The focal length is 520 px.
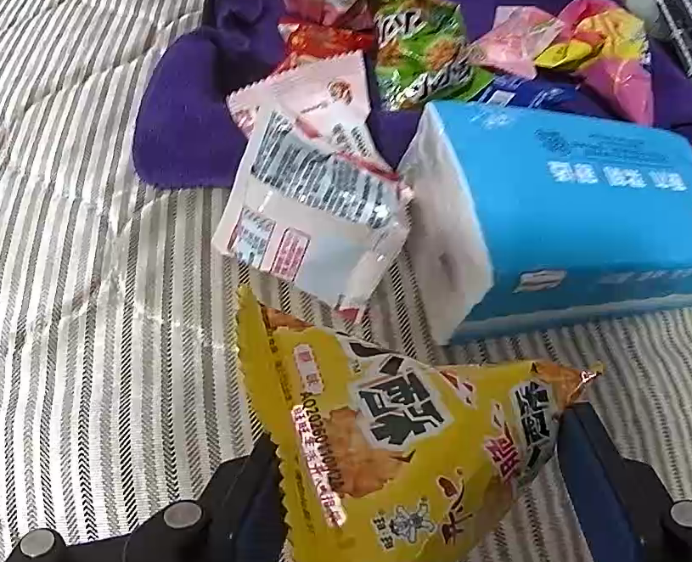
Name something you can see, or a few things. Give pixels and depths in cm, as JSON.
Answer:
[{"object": "blue tissue pack", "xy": [579, 216], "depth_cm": 17.6}, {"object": "yellow snack bag", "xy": [392, 454], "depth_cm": 9.2}, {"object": "purple towel", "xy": [188, 98], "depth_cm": 20.4}, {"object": "white packet", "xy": [307, 216], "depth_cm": 18.5}]

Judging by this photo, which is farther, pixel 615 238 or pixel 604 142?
pixel 604 142

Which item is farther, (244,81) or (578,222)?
(244,81)

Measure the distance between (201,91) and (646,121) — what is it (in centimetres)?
27.1

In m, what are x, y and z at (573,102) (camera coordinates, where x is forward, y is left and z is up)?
(0.302, -0.145, 0.118)

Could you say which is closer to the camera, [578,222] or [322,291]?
[578,222]

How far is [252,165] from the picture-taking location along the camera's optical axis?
188 mm

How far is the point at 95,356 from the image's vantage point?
183 mm

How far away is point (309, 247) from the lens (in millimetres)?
189

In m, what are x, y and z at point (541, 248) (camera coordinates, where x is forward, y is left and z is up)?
(0.167, -0.065, 0.011)

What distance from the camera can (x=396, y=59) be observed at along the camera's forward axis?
24.7cm

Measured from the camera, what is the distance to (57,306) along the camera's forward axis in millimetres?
189

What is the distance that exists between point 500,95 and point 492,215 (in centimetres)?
13.2

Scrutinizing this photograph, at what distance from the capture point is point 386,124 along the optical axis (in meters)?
0.218

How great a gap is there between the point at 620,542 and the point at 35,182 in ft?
0.850

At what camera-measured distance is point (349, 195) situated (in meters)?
0.183

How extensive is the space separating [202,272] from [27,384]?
86mm

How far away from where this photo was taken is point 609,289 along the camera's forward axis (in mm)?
187
